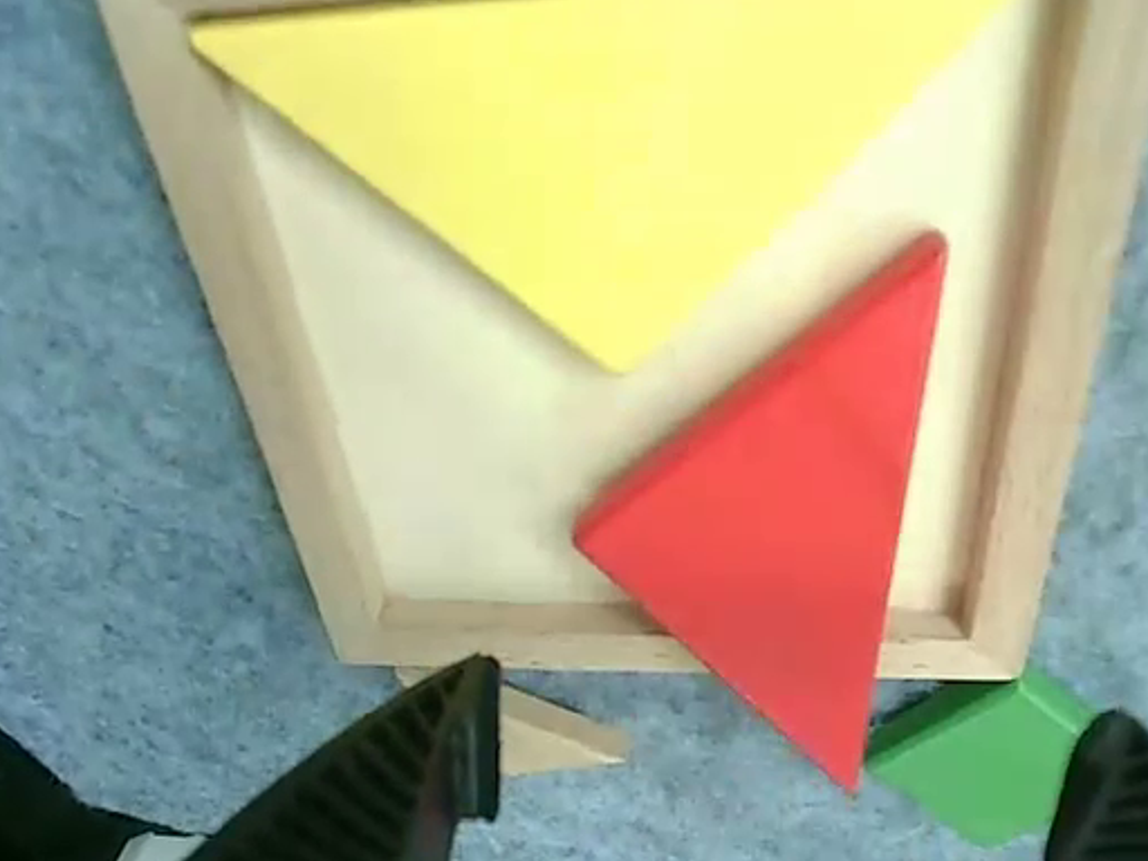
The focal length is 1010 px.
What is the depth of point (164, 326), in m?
0.16
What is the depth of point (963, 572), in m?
0.16
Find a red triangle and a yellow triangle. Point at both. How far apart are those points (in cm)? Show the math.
Red triangle: at (792, 523), depth ≈ 15.3 cm
Yellow triangle: at (615, 140), depth ≈ 12.2 cm
Offset in the image plane ≈ 5.5 cm
Depth offset = 15.3 − 12.2 = 3.1 cm
Distance = √(offset in the image plane² + depth offset²) = √(5.5² + 3.1²) = 6.3 cm
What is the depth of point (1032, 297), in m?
0.13
